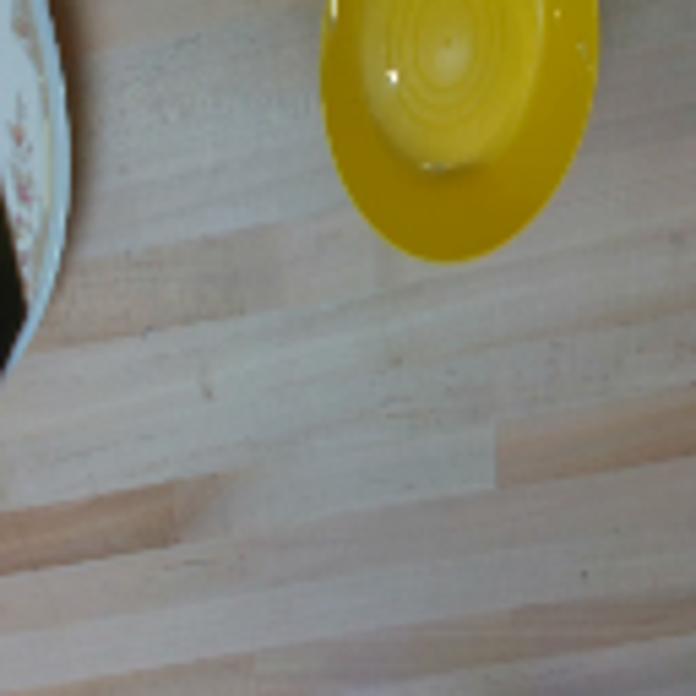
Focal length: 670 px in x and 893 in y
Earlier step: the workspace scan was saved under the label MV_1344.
The surface at (x=584, y=236) from the yellow dish seen at (x=459, y=116), distance (cm)?
8.3

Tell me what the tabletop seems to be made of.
It seems to be made of wood.

what depth is the yellow dish seen at (x=459, y=116) at
(in cm)
32.7

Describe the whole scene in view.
A shiny yellow dish with a ringed center sits at the top of a striped, light wooden surface. At the left edge, part of a pale plate with a floral pattern can be seen, with something dark over it. The rest of the surface is mostly clear.

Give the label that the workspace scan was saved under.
MV_1344

